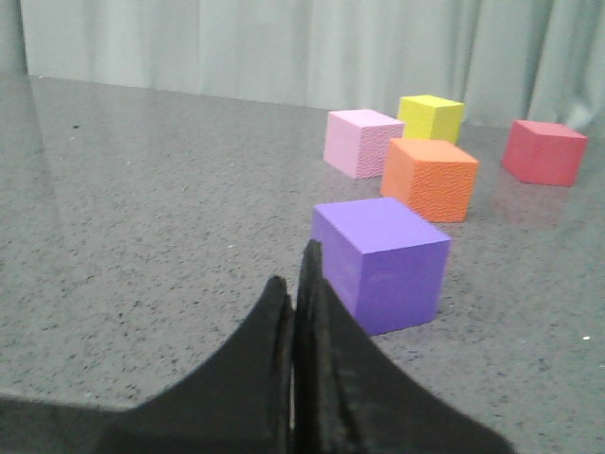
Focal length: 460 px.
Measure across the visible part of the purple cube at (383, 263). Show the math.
Actual size ≈ 8.3 cm
Endpoints: (377, 199), (391, 330)
Size in pixels = √((391 − 377)² + (330 − 199)²) = 132 px
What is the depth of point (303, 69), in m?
0.772
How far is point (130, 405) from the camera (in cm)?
21.2
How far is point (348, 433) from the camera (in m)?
0.061
